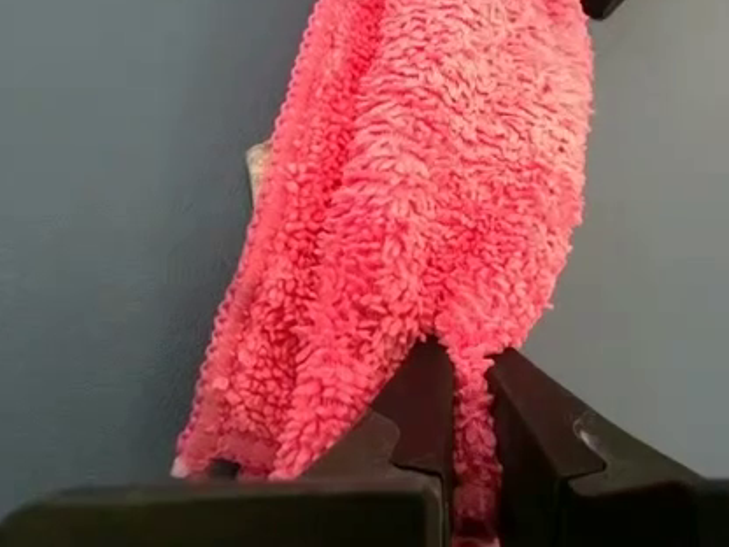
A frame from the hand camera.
Going straight from the towel at (423, 193) to the surface at (41, 544) covers 8 cm.
Straight-line distance, the surface at (100, 156) to the surface at (510, 155): 7 cm.
As the crow flies, the surface at (381, 421) to the surface at (701, 421) is 18 cm.
The surface at (510, 155) lies at roughly 10 cm from the camera.
From the lens, the surface at (381, 421) is about 7 cm away.
The surface at (701, 421) and the towel at (423, 193) differ in depth, and the closer of them is the towel at (423, 193).
In camera coordinates, the surface at (100, 156) has a depth of 10 cm.
